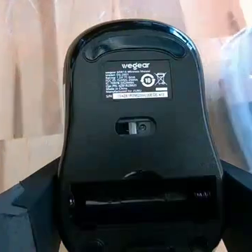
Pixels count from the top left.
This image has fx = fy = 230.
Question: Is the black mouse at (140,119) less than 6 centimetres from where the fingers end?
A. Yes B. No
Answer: A.

